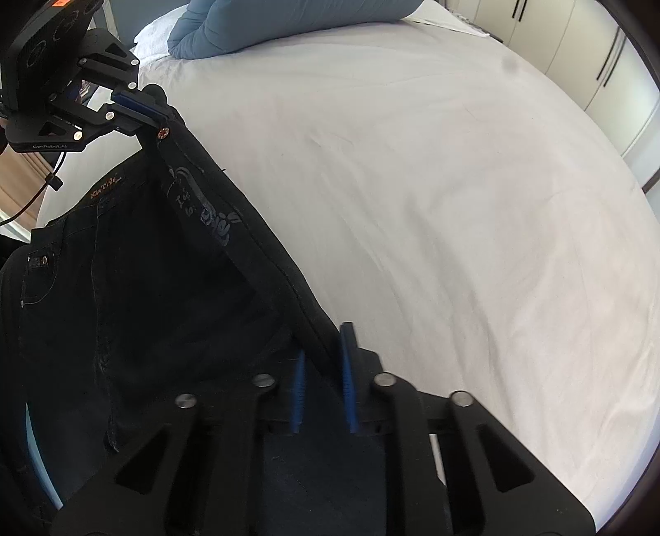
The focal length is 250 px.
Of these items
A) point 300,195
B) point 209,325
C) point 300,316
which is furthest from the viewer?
point 300,195

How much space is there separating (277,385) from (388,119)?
298 mm

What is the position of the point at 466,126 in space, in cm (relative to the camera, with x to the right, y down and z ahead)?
(19.2, -19.0, 26.7)

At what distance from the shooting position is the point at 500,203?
0.228 meters

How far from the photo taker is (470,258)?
0.205 m

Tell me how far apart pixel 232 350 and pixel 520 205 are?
32.5cm

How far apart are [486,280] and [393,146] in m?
0.169

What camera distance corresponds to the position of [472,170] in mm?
242

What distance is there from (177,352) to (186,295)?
1.74 inches

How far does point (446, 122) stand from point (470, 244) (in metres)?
0.177

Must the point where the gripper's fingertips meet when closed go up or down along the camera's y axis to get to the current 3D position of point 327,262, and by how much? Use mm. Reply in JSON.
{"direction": "up", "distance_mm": 41}

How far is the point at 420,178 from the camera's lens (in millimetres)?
235

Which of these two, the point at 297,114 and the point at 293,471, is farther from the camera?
the point at 297,114

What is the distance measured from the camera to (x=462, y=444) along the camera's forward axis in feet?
0.157

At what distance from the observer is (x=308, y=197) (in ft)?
0.751

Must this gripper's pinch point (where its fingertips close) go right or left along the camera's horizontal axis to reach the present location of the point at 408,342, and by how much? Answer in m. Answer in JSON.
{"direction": "right", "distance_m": 0.066}

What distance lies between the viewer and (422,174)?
23.7 cm

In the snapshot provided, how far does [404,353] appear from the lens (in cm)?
18.8

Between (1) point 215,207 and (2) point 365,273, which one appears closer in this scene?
(1) point 215,207

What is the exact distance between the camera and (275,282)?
11.0 centimetres

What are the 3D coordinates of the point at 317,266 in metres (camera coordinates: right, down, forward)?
(-0.006, -0.001, 0.208)

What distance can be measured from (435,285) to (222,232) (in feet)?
0.553

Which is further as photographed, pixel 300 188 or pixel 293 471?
pixel 300 188

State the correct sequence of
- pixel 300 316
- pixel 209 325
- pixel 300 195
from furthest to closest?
1. pixel 300 195
2. pixel 209 325
3. pixel 300 316

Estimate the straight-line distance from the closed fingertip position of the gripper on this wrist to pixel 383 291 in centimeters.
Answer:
8.7

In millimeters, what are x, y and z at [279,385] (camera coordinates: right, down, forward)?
(-14, 38, 75)

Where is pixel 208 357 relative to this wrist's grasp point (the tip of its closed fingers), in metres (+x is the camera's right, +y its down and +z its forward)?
(-0.082, 0.026, 0.030)
